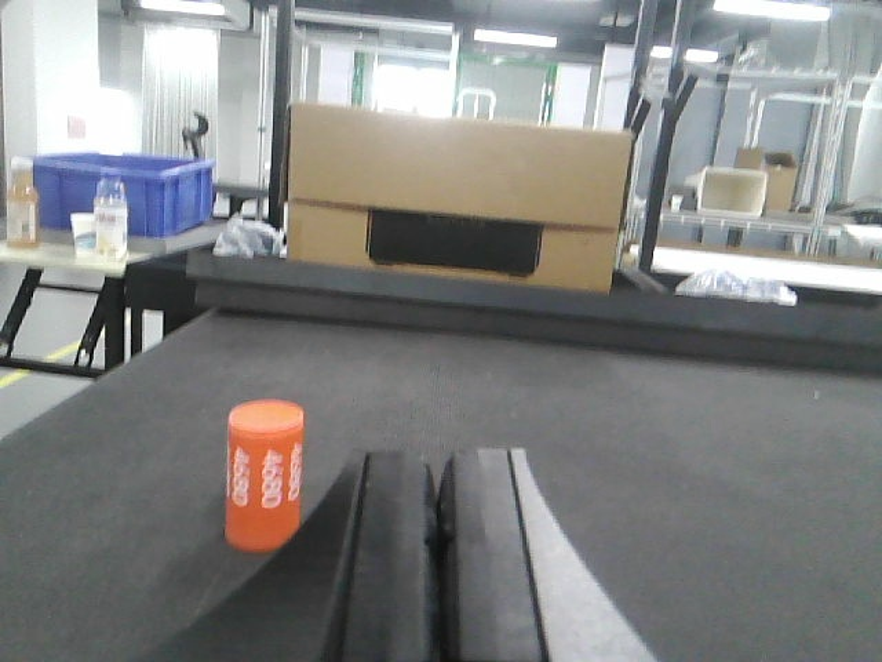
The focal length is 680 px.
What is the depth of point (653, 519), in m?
0.492
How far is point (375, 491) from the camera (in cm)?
9.8
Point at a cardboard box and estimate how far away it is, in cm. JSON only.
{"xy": [455, 197], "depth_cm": 92.4}
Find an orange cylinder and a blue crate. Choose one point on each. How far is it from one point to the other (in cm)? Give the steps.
Orange cylinder: at (263, 473), depth ≈ 40.3 cm
Blue crate: at (132, 191), depth ≈ 151.3 cm
Gap across the image ≈ 64.2 cm
Depth gap = 151.3 − 40.3 = 111.0 cm
Total distance = √(gap across the image² + depth gap²) = √(64.2² + 111.0²) = 128.2 cm
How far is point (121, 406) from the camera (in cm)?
61.9
